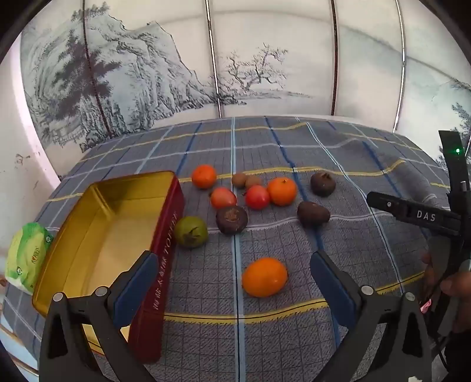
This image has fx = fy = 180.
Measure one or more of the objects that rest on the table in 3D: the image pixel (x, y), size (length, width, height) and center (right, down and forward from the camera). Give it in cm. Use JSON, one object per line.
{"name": "orange fruit", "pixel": [265, 277], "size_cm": [3.8, 3.0, 3.2], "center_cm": [2.6, 8.1, 14.6]}
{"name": "green fruit", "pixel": [190, 232], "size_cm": [3.5, 2.4, 3.3], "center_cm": [-4.7, 4.9, 19.2]}
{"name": "dark brown avocado", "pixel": [310, 214], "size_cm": [4.0, 2.2, 2.7], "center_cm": [9.1, 3.2, 20.1]}
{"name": "red tomato", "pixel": [257, 197], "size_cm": [3.1, 2.1, 2.6], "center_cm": [2.9, 1.2, 23.3]}

